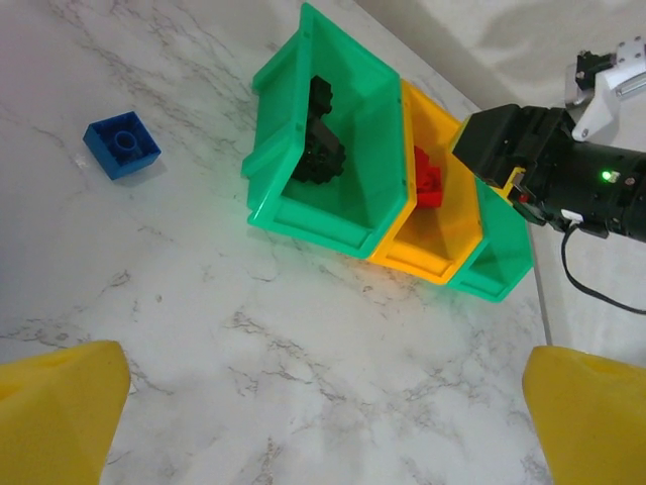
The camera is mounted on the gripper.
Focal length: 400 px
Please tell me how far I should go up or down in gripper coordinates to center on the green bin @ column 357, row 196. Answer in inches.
2.9 inches down.
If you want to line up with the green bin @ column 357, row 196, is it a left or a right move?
Right.
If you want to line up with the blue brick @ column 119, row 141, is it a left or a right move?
Left.
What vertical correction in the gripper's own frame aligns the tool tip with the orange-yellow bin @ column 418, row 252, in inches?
4.9 inches down.
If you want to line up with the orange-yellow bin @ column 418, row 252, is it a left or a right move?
Right.
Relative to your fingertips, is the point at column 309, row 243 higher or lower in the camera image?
Higher.
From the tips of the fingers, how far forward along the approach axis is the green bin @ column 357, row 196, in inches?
10.9 inches.
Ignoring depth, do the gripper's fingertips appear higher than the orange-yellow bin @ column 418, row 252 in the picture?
No.
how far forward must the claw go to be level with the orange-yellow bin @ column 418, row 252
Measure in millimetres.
260 millimetres.
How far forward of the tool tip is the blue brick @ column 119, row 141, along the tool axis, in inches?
7.1 inches.
